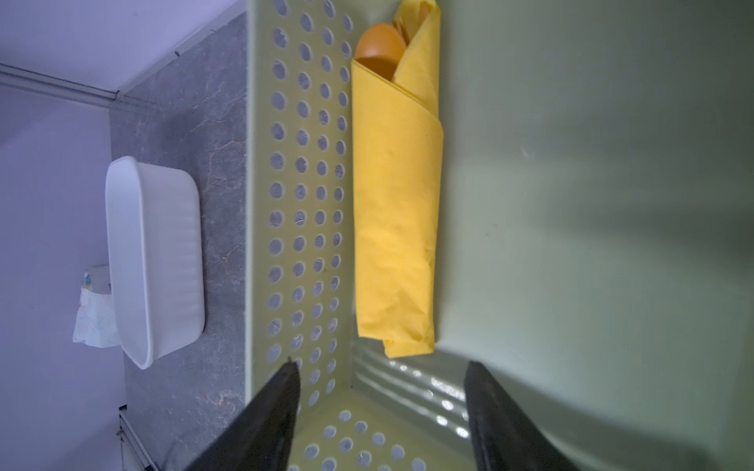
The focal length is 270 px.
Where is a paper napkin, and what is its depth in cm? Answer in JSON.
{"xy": [396, 212], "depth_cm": 15.6}
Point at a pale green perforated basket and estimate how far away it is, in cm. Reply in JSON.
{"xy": [301, 204], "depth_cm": 16.3}
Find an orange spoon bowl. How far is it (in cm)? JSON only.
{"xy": [377, 47], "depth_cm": 15.8}
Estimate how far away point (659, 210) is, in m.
0.111
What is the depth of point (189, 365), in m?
0.412
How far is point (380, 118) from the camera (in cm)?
15.7
